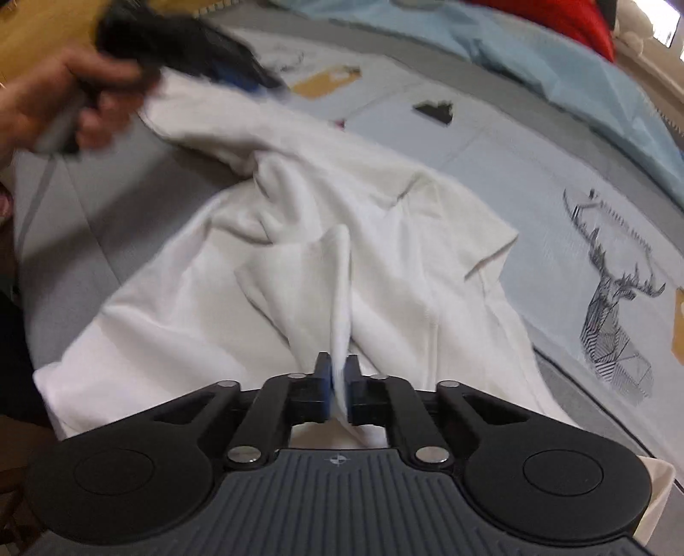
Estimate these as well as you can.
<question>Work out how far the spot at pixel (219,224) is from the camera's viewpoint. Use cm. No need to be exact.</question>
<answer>27 centimeters</answer>
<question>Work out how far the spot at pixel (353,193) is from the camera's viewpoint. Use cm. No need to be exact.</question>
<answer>26 centimeters</answer>
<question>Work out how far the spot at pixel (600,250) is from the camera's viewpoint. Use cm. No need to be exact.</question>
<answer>27 centimeters</answer>
